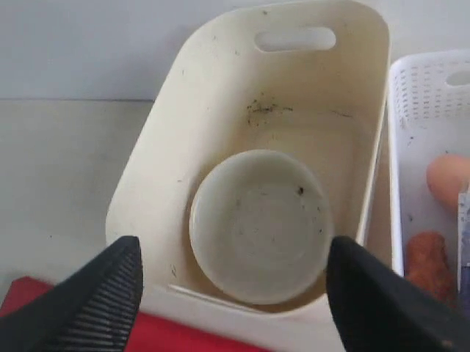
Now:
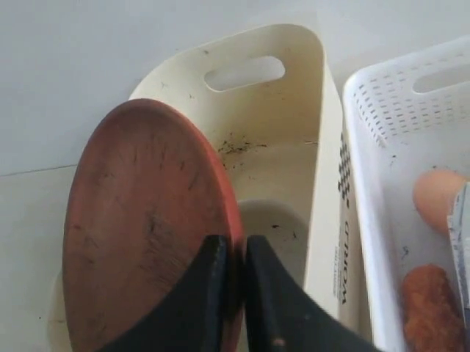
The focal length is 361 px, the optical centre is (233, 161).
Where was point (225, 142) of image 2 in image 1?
[255, 101]
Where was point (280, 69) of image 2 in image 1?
[331, 41]
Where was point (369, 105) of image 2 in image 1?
[404, 89]
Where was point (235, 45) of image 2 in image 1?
[296, 11]
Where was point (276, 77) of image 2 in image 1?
[324, 48]
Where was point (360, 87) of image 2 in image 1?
[401, 72]
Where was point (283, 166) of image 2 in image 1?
[307, 131]
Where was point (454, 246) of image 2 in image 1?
[461, 218]
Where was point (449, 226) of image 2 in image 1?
[460, 201]
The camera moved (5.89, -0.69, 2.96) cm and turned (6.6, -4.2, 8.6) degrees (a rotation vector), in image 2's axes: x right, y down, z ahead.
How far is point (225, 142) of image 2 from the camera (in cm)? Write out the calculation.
In image 1: (255, 101)
Lens distortion: small
Without the rotation = (255, 101) rotated by (-6.6, 4.2, -8.6) degrees = (275, 138)
Shift in x = 275 - 225 = 50 px
Pixels from centre = 275 - 233 = 42 px
Depth = (focal length * move right - pixels from centre * move ahead) / shift = (361 * 5.89 - 42 * 2.96) / 50 = (2126.29 - 124.32) / 50 = 2001.97 / 50 = 40.0 cm
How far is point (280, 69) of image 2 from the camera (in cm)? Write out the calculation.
In image 1: (331, 41)
Lens distortion: small
Without the rotation = (331, 41) rotated by (-6.6, 4.2, -8.6) degrees = (340, 69)
Shift in x = 340 - 280 = 60 px
Pixels from centre = 340 - 233 = 107 px
Depth = (focal length * move right - pixels from centre * move ahead) / shift = (361 * 5.89 - 107 * 2.96) / 60 = (2126.29 - 316.72) / 60 = 1809.57 / 60 = 30.2 cm
